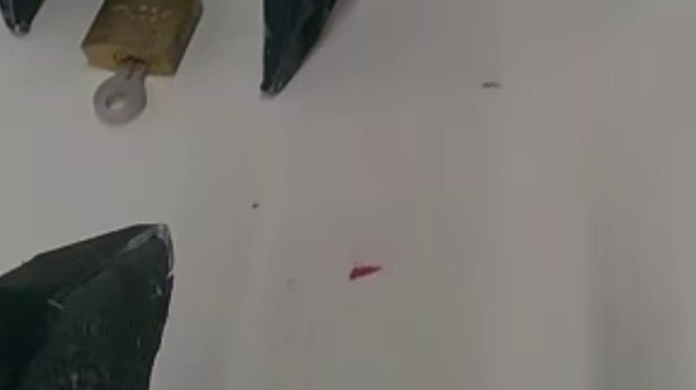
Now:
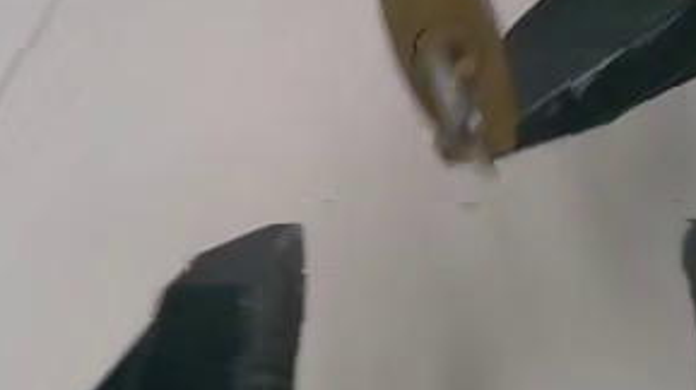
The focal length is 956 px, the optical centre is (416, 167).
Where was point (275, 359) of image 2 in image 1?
on the gripper
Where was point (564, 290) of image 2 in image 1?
out of view
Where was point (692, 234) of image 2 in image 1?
on the gripper
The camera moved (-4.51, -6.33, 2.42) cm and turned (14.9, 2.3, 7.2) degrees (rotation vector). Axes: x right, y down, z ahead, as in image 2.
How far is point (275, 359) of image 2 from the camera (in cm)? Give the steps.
In image 1: it moves with the camera, so can't triangulate
Depth by eye ≈ 8.4 cm
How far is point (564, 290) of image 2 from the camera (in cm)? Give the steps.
In image 1: out of view, so can't triangulate
Depth by eye ≈ 27.1 cm
